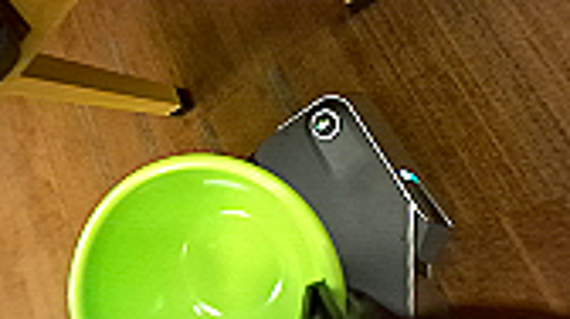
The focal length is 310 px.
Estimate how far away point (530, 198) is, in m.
0.65
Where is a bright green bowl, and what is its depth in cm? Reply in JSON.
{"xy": [205, 246], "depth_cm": 16.0}
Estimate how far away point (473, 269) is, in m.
0.71
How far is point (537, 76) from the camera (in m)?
0.64
